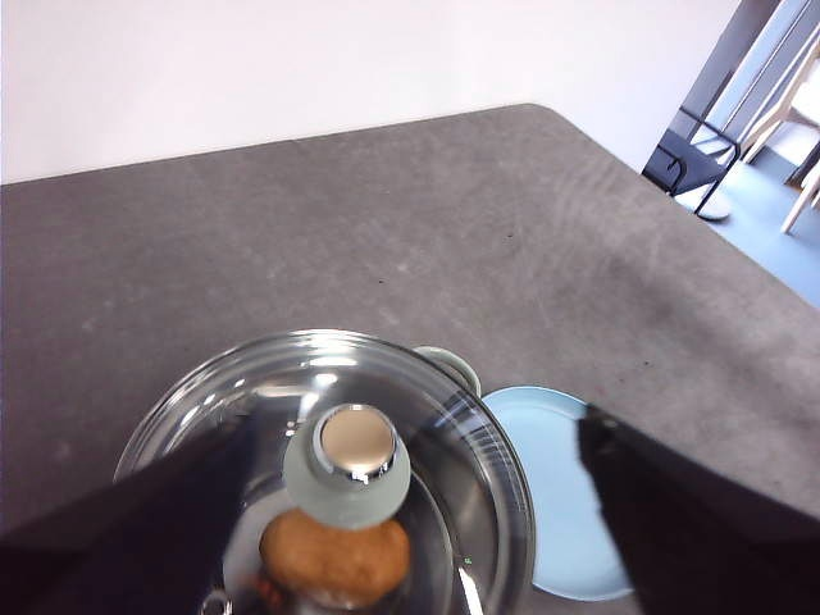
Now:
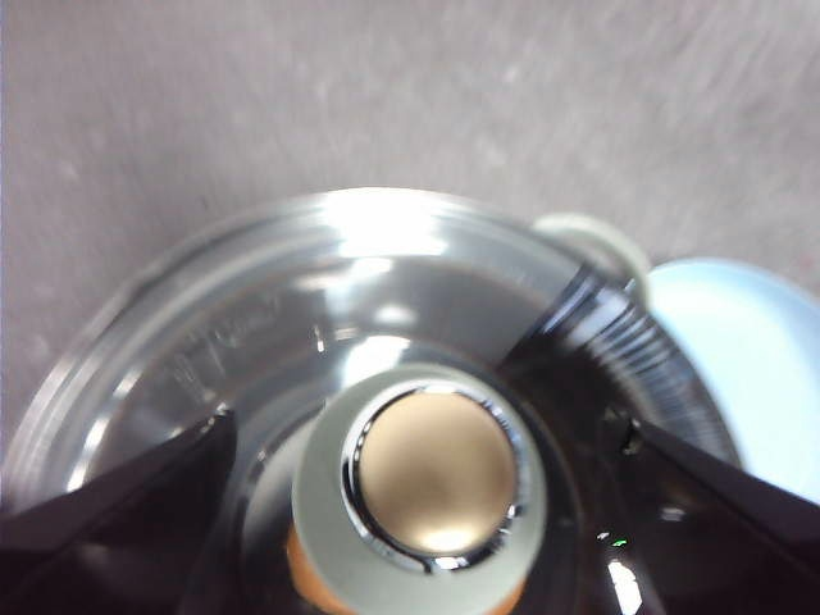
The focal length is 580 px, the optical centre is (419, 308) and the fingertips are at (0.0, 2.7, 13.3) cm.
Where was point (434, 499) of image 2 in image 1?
[355, 450]
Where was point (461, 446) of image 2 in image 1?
[368, 429]
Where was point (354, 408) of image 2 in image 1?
[316, 418]
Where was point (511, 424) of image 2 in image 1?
[391, 424]
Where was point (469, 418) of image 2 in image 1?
[372, 419]
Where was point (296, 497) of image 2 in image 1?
[286, 462]
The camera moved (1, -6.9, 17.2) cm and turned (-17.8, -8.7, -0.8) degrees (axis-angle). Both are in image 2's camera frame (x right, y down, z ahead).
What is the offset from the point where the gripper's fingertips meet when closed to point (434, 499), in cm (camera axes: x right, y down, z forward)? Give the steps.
In image 1: (355, 450)
Lens distortion: small
Corrected for the turn = (355, 450) rotated by (17.8, 8.7, 0.8) degrees = (444, 266)
Shift in y = 266 - 499 = -233 px
Pixels from centre = 266 - 308 = -42 px
Depth = (focal length · move down - pixels from centre · move ahead) / shift = (580 · (-6.9) - (-42) · 17.2) / (-233) = (-4002 - (-722.4)) / (-233) = -3279.6 / (-233) = 14.1 cm
Right of the camera = (x - centre x) · depth / focal length = (434 - 419) · 14.1 / 580 = 0.4 cm
Down from the camera = (y - centre y) · depth / focal length = (499 - 308) · 14.1 / 580 = 4.6 cm
From the fingertips = (right, down, depth) - fingertips = (0.4, 4.6, 14.1) - (0.0, 2.7, 13.3) = (0.4, 1.9, 0.8) cm
If I closed now, would that point be between the fingertips? no
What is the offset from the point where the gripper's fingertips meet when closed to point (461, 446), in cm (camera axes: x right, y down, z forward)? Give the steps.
In image 1: (368, 429)
Lens distortion: small
Corrected for the turn = (368, 429) rotated by (17.8, 8.7, 0.8) degrees = (457, 246)
Shift in y = 246 - 446 = -200 px
Pixels from centre = 246 - 308 = -62 px
Depth = (focal length · move down - pixels from centre · move ahead) / shift = (580 · (-6.9) - (-62) · 17.2) / (-200) = (-4002 - (-1066.4)) / (-200) = -2935.6 / (-200) = 14.7 cm
Right of the camera = (x - centre x) · depth / focal length = (461 - 419) · 14.7 / 580 = 1.1 cm
Down from the camera = (y - centre y) · depth / focal length = (446 - 308) · 14.7 / 580 = 3.5 cm
From the fingertips = (right, down, depth) - fingertips = (1.1, 3.5, 14.7) - (0.0, 2.7, 13.3) = (1.1, 0.8, 1.4) cm
If I closed now, would that point be between the fingertips? maybe
